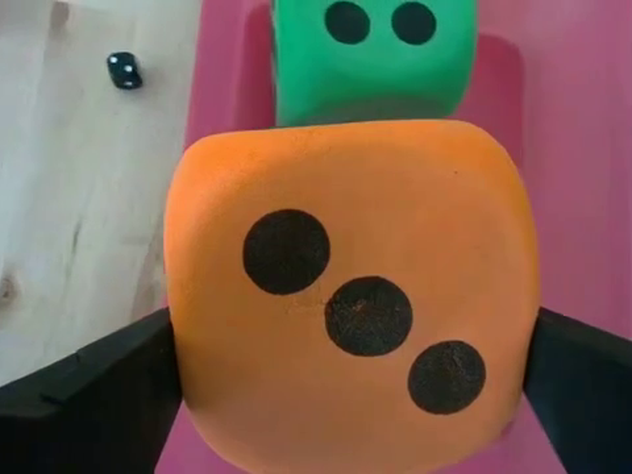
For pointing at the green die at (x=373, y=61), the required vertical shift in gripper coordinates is up.
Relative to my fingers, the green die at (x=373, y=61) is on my right.
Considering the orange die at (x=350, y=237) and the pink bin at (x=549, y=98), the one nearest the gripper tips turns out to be the orange die.
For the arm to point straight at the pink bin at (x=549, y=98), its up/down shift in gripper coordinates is 5.0 cm up.
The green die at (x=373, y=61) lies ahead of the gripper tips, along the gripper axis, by 7.2 cm.
